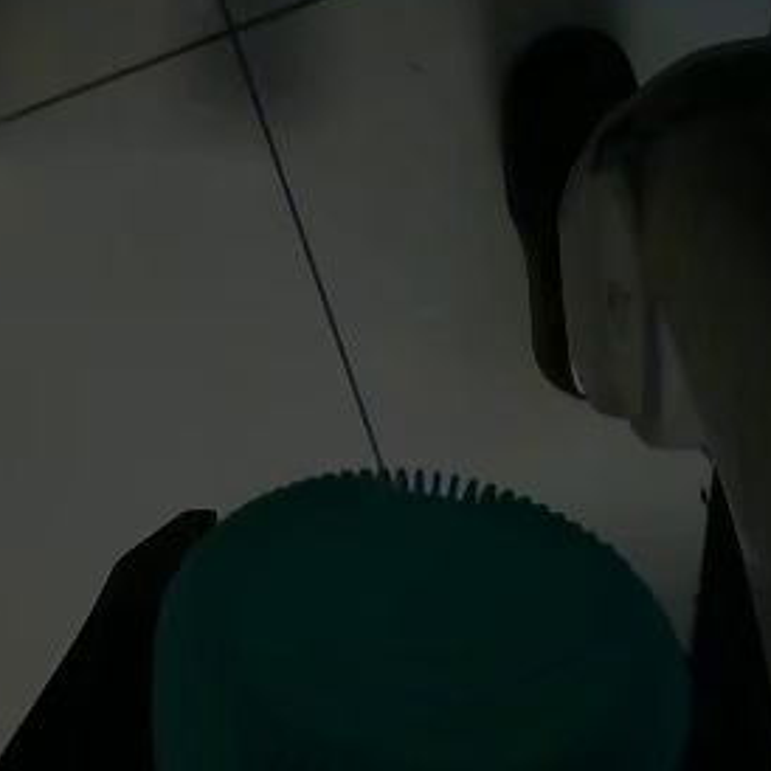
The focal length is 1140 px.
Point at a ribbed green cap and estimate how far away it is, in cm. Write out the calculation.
Position in the image: (423, 707)
Opposite edges: (155, 731), (678, 754)
Size in the image = √((678 − 155)² + (754 − 731)²) = 524 px
Physical size ≈ 3.1 cm
Depth = focal length × physical size ÷ size in the image = 1140 × 3.1 ÷ 524 = 6.7 cm
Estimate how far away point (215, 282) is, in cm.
64.2
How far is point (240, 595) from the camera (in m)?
0.071
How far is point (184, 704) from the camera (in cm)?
6.8
